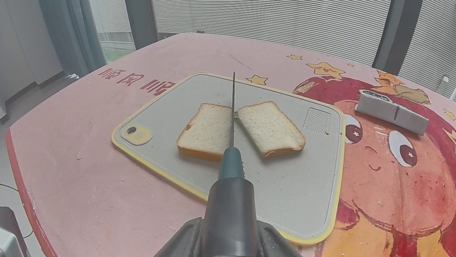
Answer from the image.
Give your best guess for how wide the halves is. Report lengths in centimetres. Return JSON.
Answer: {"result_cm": 4.9}
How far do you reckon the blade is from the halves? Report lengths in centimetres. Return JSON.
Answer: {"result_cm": 4.1}
